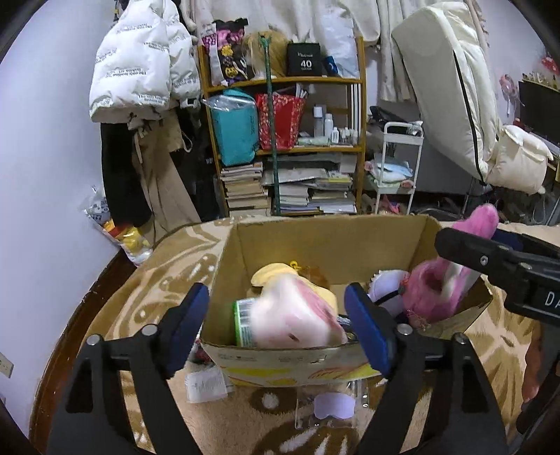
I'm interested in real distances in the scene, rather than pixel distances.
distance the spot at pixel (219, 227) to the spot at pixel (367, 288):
33 centimeters.
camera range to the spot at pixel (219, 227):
47 centimeters.
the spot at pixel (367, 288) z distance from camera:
28 centimeters.
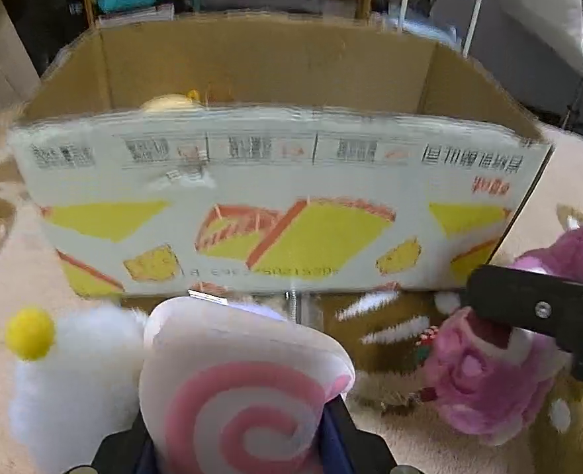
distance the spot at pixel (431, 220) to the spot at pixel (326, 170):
7 centimeters.
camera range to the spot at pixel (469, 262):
23 centimeters.
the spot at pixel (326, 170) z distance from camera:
17 centimeters.
